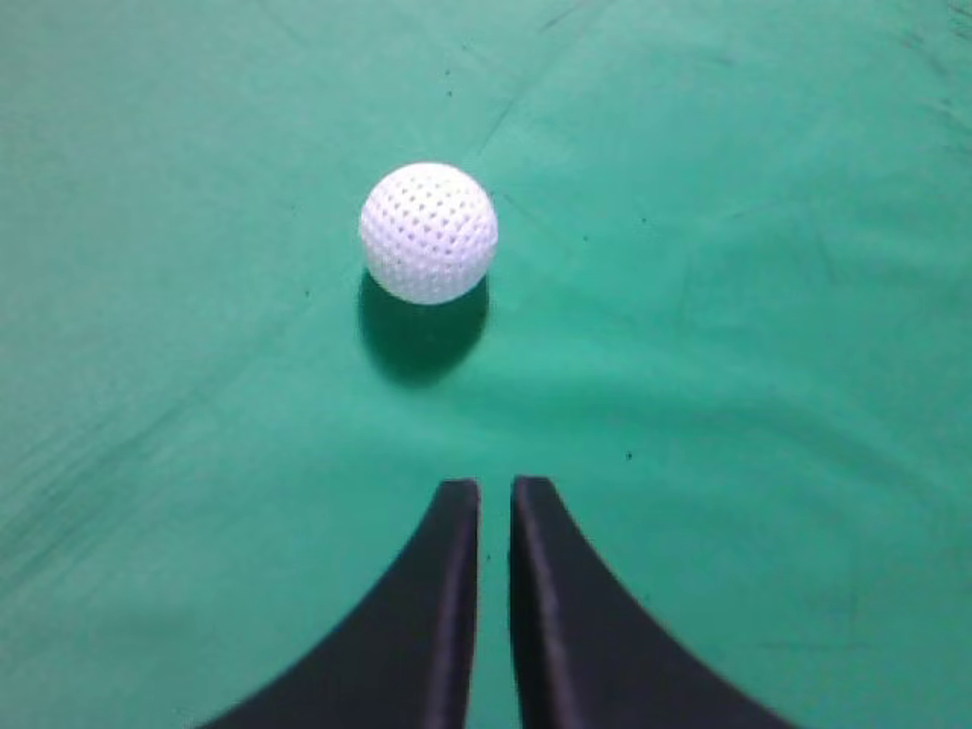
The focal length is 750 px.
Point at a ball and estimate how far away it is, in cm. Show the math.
Position in the image: (429, 233)
Endpoints: (428, 163), (428, 304)
Size in pixels = 304 - 163 = 141 px
Actual size ≈ 3.8 cm
Distance from the camera = focal length × actual size / size in pixels = 750 × 3.8 / 141 = 20.2 cm
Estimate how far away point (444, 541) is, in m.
0.094
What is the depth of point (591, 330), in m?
0.239
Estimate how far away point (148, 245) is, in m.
0.238
